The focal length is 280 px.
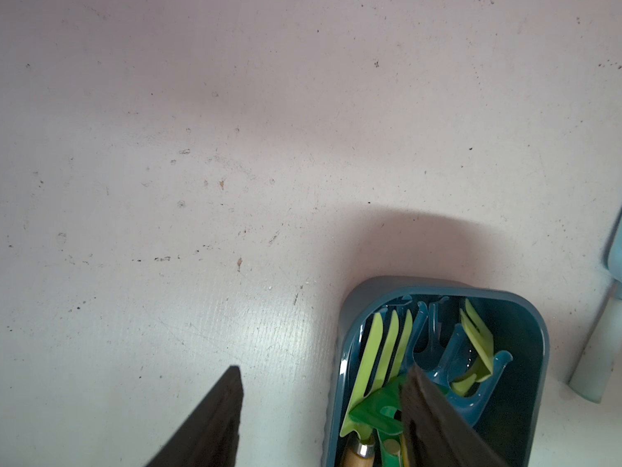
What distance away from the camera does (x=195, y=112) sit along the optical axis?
8.52 inches

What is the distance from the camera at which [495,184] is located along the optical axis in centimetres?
25.2

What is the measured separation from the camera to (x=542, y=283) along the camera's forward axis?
273 mm

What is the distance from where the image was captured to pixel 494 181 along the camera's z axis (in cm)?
25.2

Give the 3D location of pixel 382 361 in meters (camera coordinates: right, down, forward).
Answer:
(0.056, 0.094, 0.219)

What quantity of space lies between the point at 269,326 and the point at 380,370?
0.322 ft

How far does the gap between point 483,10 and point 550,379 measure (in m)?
0.349

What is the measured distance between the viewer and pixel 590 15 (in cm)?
24.2

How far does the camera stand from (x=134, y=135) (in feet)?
0.701

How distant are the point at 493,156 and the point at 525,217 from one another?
6.7cm

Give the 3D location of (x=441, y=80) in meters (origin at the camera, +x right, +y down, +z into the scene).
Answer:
(0.114, -0.124, 0.234)

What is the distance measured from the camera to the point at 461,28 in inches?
9.07

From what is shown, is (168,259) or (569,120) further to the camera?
(569,120)

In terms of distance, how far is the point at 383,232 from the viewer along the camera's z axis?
246 mm

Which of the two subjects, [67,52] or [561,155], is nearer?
[67,52]

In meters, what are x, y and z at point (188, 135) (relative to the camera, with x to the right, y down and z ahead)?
(-0.095, -0.071, 0.218)

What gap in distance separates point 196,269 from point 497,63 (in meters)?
0.310

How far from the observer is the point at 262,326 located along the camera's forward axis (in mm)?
246

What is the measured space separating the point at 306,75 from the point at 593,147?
0.285 m

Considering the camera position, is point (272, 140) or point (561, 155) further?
point (561, 155)

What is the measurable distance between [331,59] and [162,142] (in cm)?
14.7
